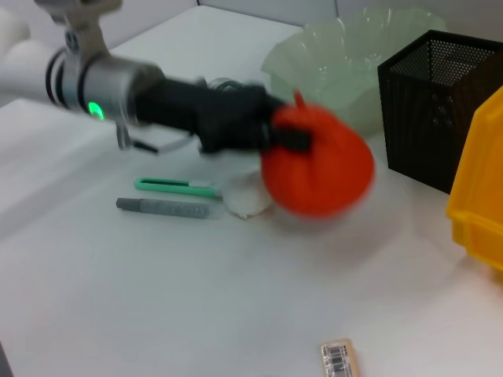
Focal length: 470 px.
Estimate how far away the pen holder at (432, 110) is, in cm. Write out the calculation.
True size ~ 12.8 cm
Edges: (398, 171), (458, 35)
Size in pixels = sqrt((458 - 398)**2 + (171 - 35)**2) = 149 px
Distance from the camera = focal length * true size / size in pixels = 470 * 12.8 / 149 = 40.4 cm
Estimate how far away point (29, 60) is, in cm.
44.3
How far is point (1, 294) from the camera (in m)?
0.47
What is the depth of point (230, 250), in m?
0.43
